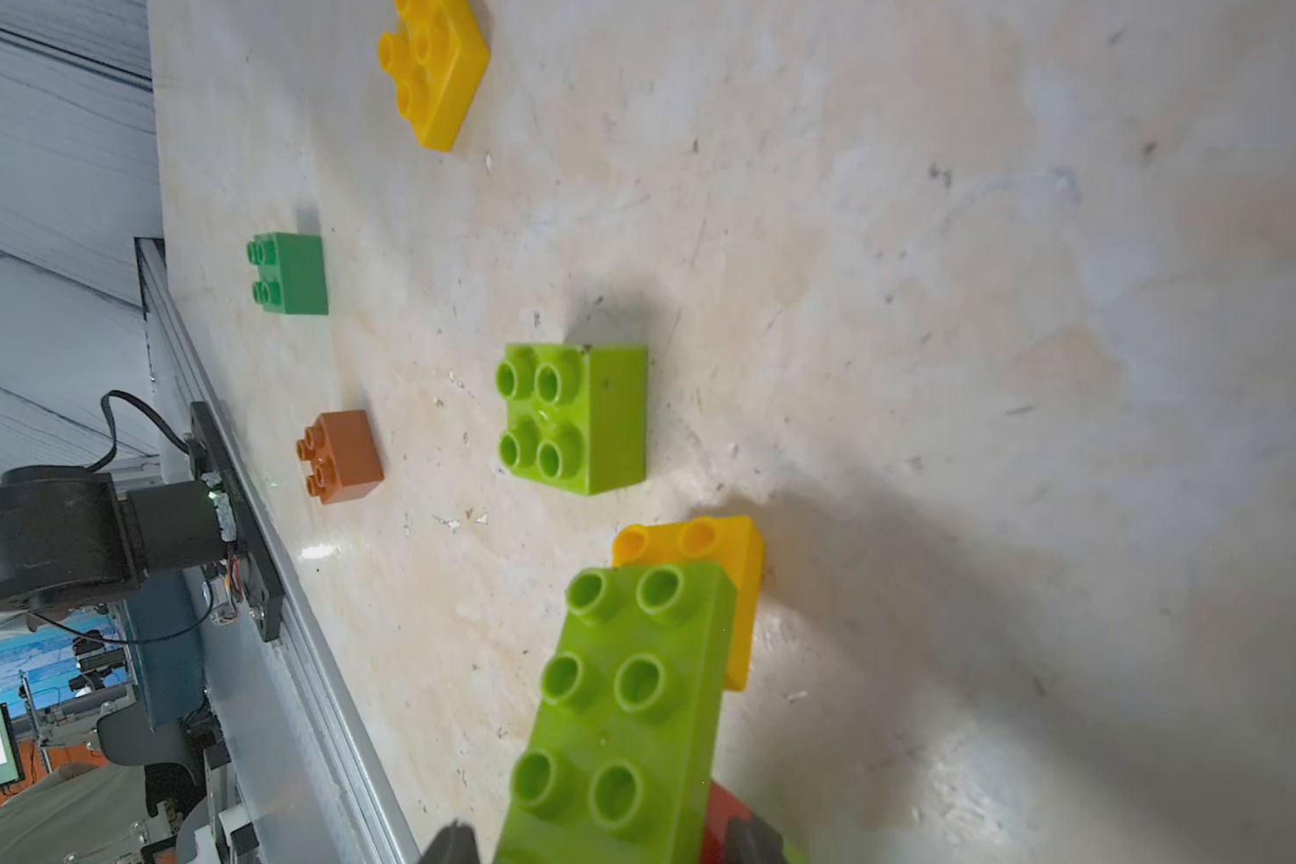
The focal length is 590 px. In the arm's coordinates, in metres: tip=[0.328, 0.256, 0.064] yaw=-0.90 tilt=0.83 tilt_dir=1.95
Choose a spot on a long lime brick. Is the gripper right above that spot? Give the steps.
Long lime brick: at (621, 764)
Where the gripper would land: (609, 838)
Error right in the image ≈ 0.005 m
Error up in the image ≈ 0.016 m
Image right, in the arm's axes = (cos(yaw), sin(yaw)) = (cos(-0.90), sin(-0.90)) = (0.622, -0.783)
Image up, in the arm's axes = (-sin(yaw), cos(yaw)) = (0.783, 0.622)
Move = error right × image right + error up × image up = 0.005 × (0.622, -0.783) + 0.016 × (0.783, 0.622) = (0.016, 0.006) m
Goal = tip + move = (0.328, 0.256) + (0.016, 0.006) = (0.344, 0.262) m
Length of the move = √(0.016² + 0.006²) = 0.017 m
Lined up (within 0.02 m)? 0.017 < 0.02, so yes
